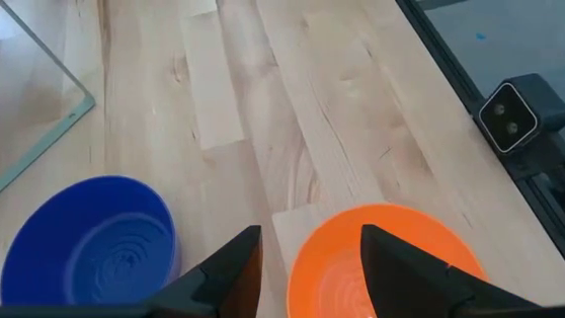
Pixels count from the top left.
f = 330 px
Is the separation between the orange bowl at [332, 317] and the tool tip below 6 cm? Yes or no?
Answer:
no
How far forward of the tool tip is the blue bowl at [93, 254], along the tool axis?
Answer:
0.131 m
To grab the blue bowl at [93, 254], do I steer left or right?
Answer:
left
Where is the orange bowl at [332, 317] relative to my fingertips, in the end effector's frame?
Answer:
0.023 m right; 0.106 m down; 0.083 m forward
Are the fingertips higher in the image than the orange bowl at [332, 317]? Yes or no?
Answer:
yes
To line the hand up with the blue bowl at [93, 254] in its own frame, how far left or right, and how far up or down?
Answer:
0.164 m left; 0.087 m down
